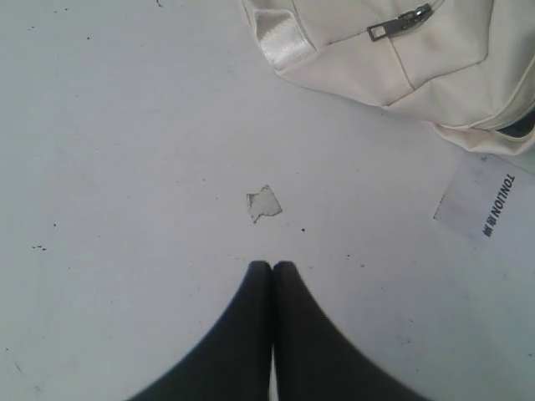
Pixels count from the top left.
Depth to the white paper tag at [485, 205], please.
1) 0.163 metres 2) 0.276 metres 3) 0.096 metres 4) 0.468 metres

2) 0.276 metres

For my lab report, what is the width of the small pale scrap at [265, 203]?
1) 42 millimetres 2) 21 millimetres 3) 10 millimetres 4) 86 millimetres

2) 21 millimetres

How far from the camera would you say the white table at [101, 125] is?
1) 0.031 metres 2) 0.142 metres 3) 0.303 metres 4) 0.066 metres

3) 0.303 metres

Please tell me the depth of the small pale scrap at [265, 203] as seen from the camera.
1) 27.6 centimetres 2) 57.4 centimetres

1) 27.6 centimetres

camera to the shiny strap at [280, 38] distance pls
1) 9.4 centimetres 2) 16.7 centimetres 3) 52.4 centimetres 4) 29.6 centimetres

4) 29.6 centimetres

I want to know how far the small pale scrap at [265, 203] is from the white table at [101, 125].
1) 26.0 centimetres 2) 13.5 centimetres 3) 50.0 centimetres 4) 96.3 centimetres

2) 13.5 centimetres

